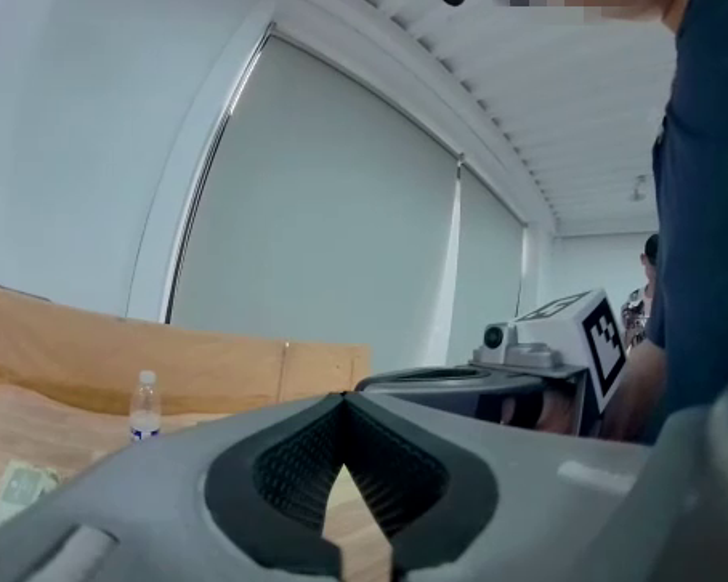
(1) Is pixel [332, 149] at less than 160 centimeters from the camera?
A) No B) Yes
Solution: B)
